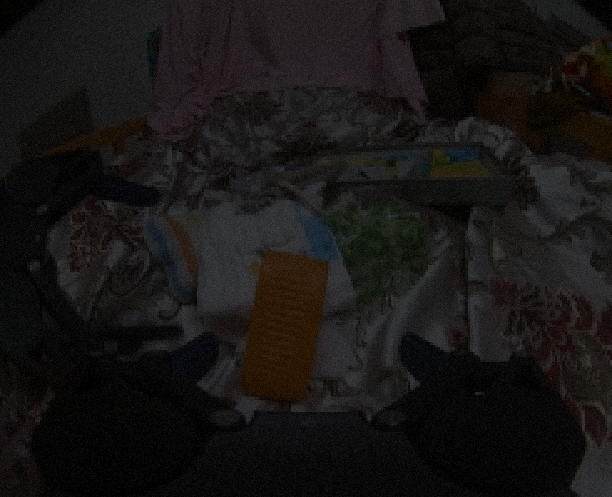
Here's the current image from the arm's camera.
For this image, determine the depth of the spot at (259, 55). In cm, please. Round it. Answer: 94 centimetres.
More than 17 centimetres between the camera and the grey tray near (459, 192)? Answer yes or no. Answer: Yes.
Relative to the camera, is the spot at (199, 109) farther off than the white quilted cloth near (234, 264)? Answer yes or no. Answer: Yes.
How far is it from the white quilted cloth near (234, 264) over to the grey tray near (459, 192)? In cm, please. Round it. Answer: 28 centimetres.
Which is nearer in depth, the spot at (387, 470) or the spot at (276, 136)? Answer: The spot at (387, 470).
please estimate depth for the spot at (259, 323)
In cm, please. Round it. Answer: 16 centimetres.
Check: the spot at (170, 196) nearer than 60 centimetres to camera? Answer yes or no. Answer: Yes.
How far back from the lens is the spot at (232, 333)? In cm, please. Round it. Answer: 21 centimetres.
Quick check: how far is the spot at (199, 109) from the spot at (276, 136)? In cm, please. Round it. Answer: 47 centimetres.
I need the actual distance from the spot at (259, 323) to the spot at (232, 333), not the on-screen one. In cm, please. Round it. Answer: 6 centimetres.
